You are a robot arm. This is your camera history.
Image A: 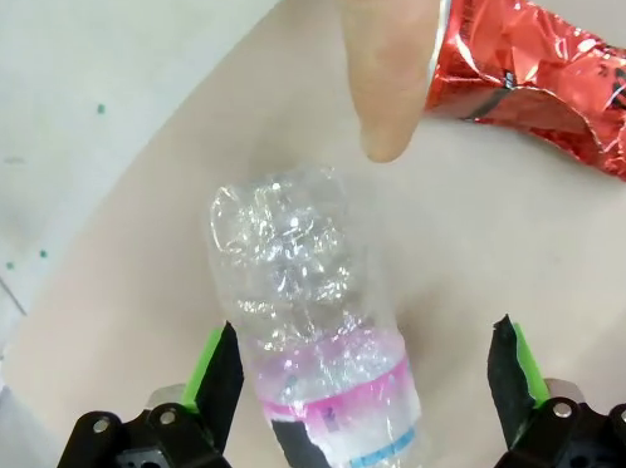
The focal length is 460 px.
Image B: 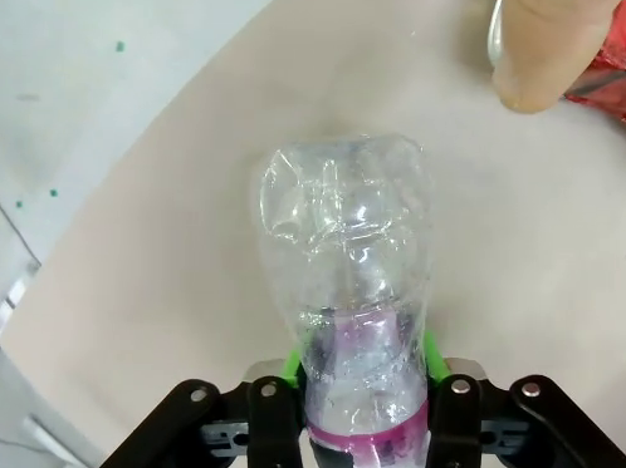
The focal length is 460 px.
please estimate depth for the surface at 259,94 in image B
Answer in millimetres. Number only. 145
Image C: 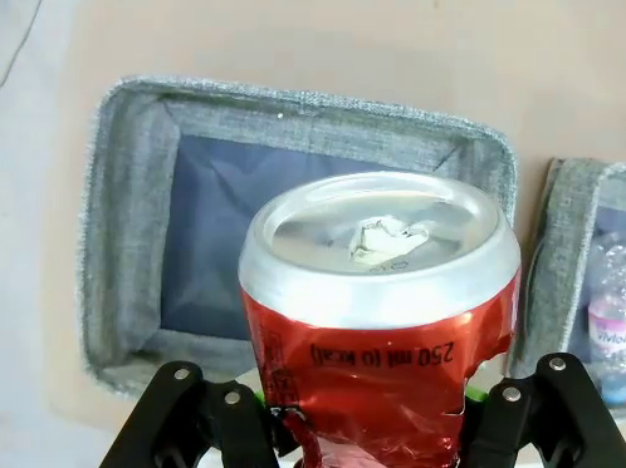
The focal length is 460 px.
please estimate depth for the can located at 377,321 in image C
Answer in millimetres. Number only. 81
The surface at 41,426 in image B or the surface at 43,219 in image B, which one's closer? surface at 43,219 in image B
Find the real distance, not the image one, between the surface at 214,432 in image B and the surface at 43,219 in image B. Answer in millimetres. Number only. 1257
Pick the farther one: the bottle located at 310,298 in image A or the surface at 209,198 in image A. surface at 209,198 in image A
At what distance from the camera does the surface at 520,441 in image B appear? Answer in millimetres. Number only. 96
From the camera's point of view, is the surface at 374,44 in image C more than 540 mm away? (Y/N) N
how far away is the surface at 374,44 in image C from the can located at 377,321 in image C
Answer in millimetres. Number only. 326
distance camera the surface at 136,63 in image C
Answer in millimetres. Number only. 350
